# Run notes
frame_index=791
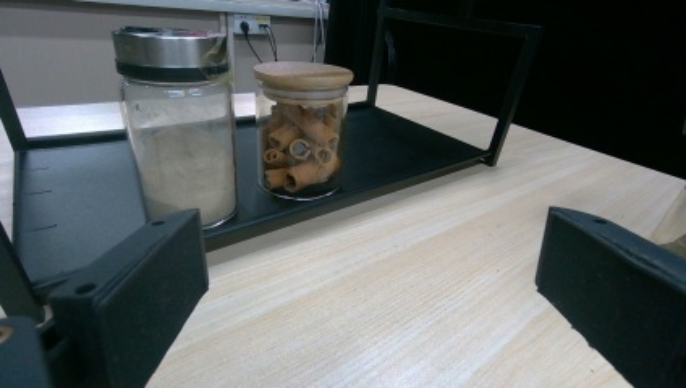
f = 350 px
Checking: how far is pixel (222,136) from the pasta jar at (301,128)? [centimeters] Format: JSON {"result_cm": 7.2}
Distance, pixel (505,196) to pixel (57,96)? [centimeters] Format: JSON {"result_cm": 156.7}
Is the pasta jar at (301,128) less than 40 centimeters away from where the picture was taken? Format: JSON {"result": true}
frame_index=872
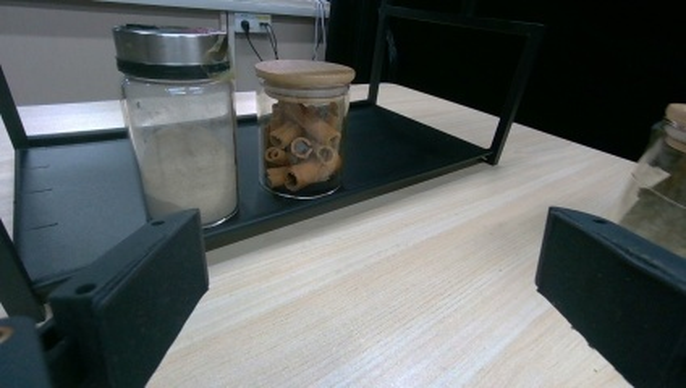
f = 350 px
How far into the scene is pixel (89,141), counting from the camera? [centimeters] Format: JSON {"result_cm": 37.2}
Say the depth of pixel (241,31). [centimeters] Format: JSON {"result_cm": 157.9}
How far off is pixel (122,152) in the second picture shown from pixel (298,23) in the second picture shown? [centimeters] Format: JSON {"result_cm": 157.9}
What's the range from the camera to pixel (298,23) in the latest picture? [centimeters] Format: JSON {"result_cm": 172.3}
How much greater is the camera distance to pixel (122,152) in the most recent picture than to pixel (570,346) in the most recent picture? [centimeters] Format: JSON {"result_cm": 15.8}
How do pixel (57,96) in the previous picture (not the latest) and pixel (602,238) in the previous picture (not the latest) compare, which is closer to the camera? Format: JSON {"result": "pixel (602,238) in the previous picture (not the latest)"}
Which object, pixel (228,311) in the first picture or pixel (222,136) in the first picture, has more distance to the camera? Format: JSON {"result": "pixel (222,136) in the first picture"}
